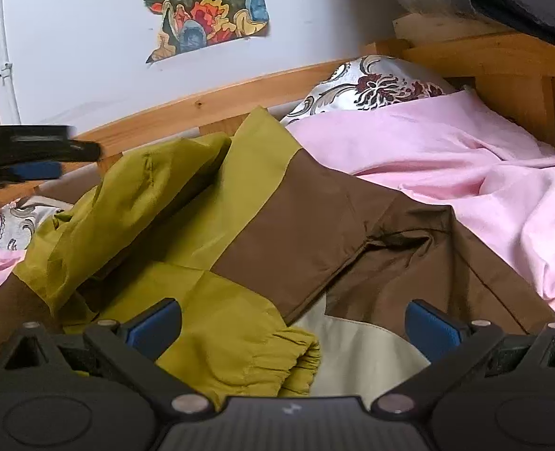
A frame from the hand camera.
Please report the distance between the lens and the pink cotton bedsheet seen at (550, 211). [inches] A rough figure will do.
Depth: 7 inches.

Need the closer of point (455, 233) and the elastic gathered cuff seen at (261, 358) to the camera.
Closer: the elastic gathered cuff seen at (261, 358)

How far off is point (283, 354) from whoever took this picture? [inches] A rough figure will do.
Roughly 7 inches.

Next, the distance between the elastic gathered cuff seen at (261, 358) and point (369, 126). [inches] A rough figure will do.
About 11 inches apart.

What's the camera's distance to point (369, 126)? [inches] A rough figure will do.
The camera is 14 inches from point (369, 126).

Range to point (439, 242)? [inches] A rough figure will do.
Point (439, 242) sits about 9 inches away.

